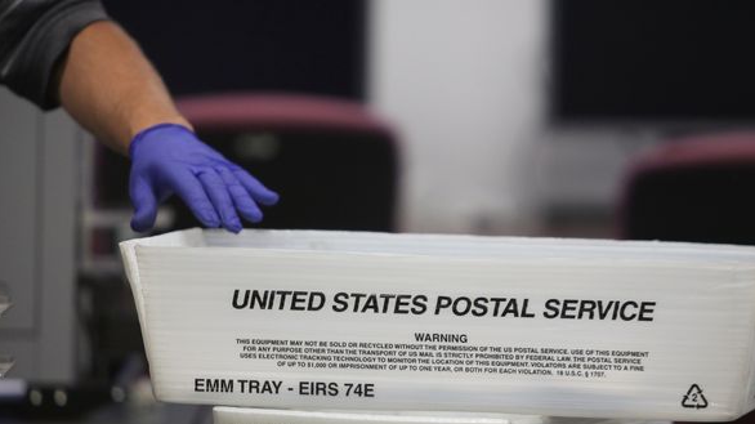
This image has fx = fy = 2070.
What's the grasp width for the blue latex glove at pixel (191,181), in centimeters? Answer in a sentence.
A grasp on the blue latex glove at pixel (191,181) requires a jaw opening of about 10.1 cm.
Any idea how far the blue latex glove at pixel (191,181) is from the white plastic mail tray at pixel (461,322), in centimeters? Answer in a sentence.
A straight line from the blue latex glove at pixel (191,181) to the white plastic mail tray at pixel (461,322) would be 37.9 cm long.
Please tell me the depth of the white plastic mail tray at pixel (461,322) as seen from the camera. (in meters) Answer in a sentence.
The camera sees the white plastic mail tray at pixel (461,322) at a depth of 1.756 m.
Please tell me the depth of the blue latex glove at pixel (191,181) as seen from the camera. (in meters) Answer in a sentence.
The blue latex glove at pixel (191,181) appears at a camera distance of 2.003 m.
